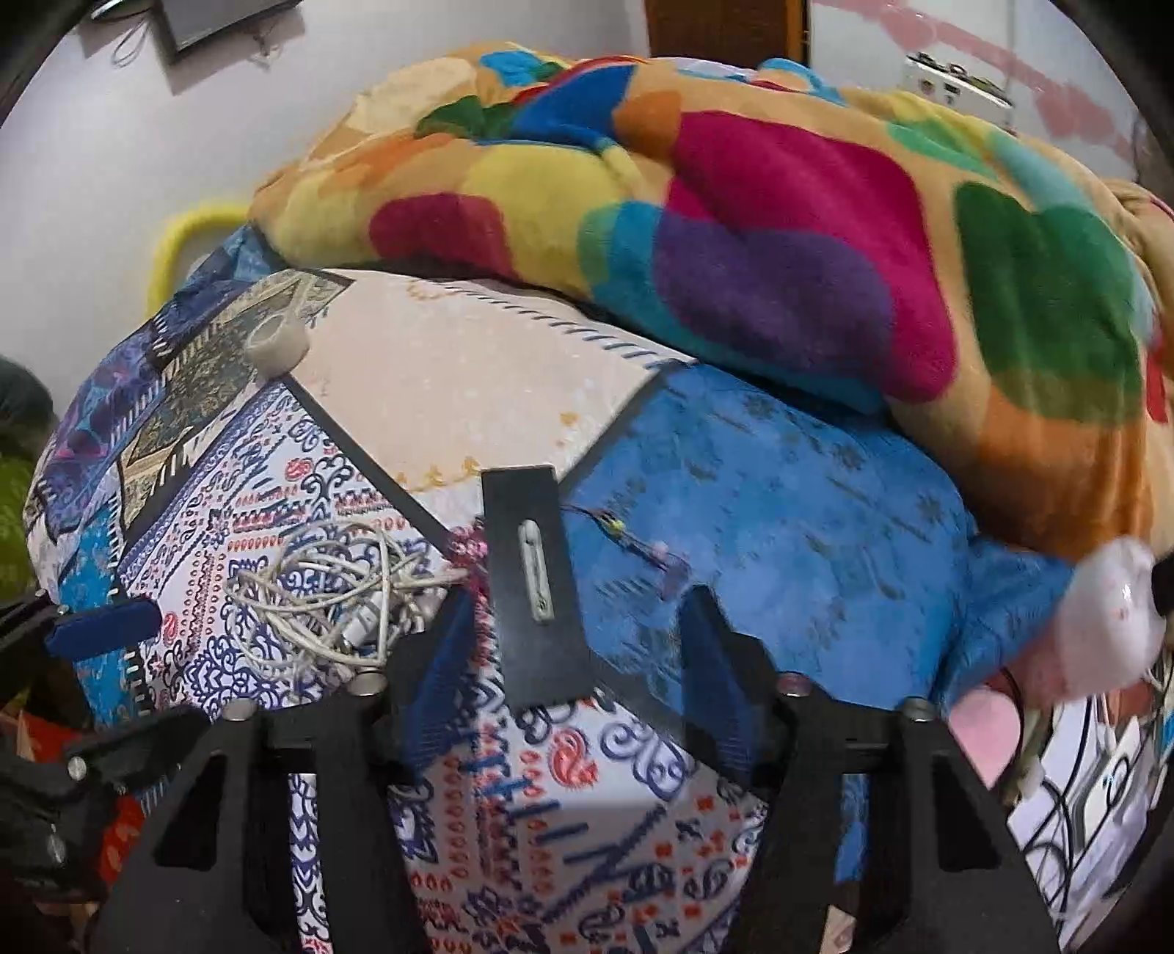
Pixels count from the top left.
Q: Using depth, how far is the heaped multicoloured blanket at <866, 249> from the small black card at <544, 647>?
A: About 19.8 centimeters.
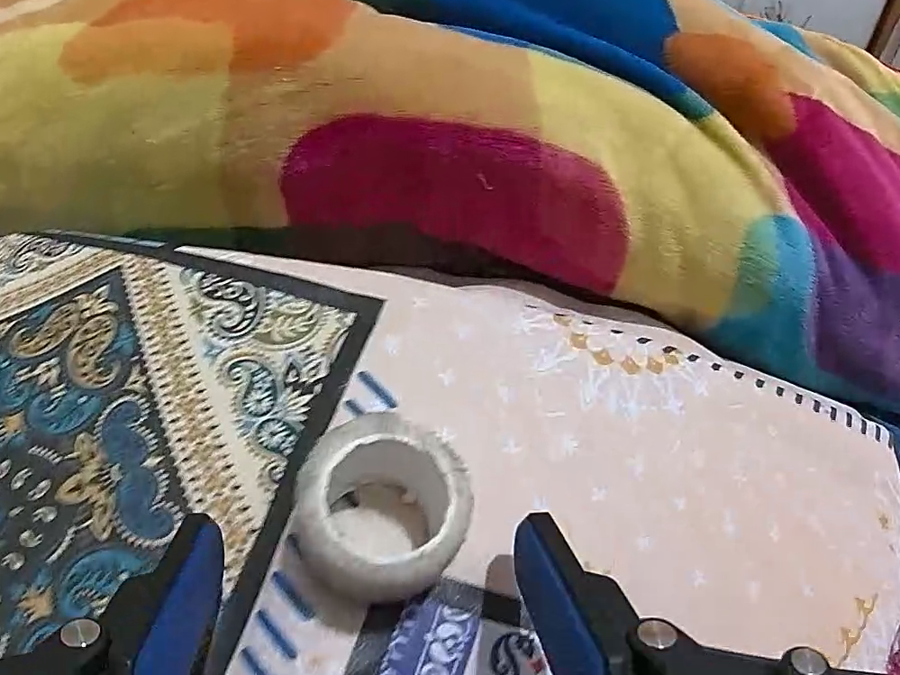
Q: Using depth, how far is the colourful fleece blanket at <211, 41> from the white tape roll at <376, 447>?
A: About 17.1 centimeters.
